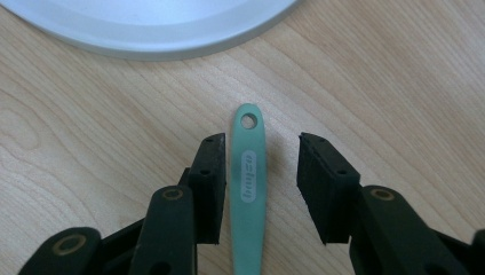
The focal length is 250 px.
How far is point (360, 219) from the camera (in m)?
0.066
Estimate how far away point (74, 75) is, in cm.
11.9
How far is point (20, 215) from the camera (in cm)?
11.7
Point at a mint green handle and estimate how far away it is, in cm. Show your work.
Position in the image: (248, 151)
Edge pixels: (230, 189), (265, 189)
Apparent size = 265 − 230 = 35 px
True size ≈ 1.7 cm
Depth = focal length × true size / apparent size = 250 × 1.7 / 35 = 12.1 cm
